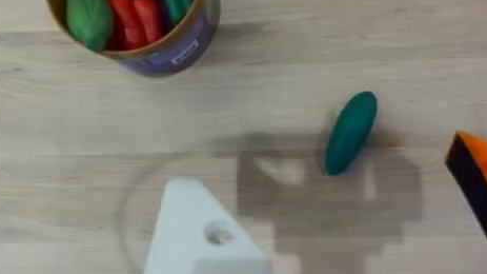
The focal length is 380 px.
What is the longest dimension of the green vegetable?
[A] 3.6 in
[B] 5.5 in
A

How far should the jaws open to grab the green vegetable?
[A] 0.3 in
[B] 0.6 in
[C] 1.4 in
C

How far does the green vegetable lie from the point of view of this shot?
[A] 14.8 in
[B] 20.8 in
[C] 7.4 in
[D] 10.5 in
A

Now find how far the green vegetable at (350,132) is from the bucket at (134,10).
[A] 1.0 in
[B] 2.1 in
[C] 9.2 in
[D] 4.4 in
C

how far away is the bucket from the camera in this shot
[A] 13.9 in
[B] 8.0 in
A

